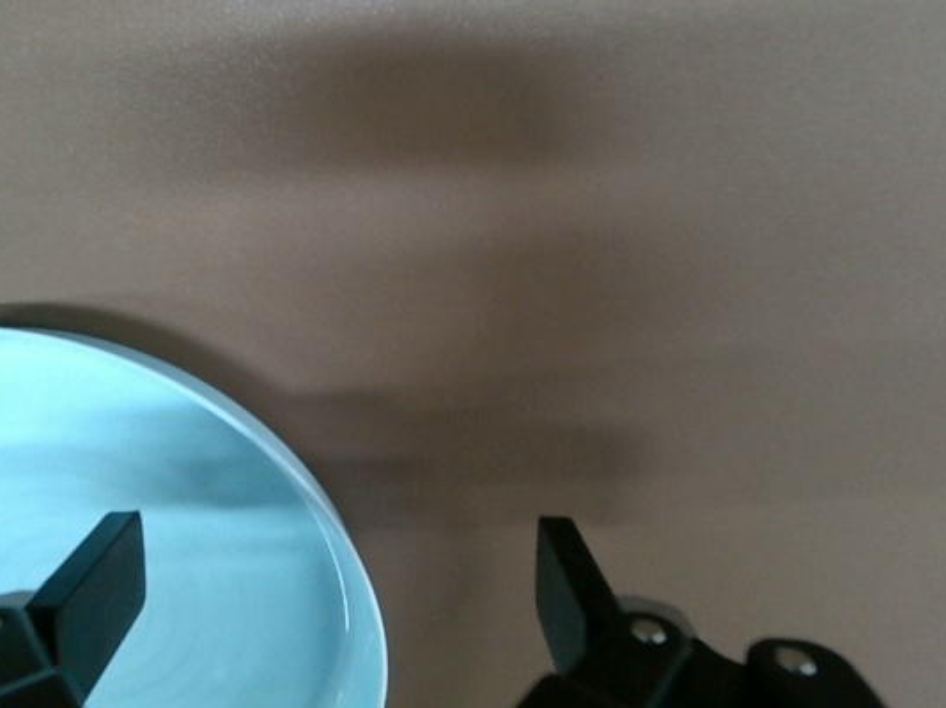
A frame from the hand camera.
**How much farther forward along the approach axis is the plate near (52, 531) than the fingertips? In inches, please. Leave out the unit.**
1.0

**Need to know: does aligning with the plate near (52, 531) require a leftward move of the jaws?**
Yes.

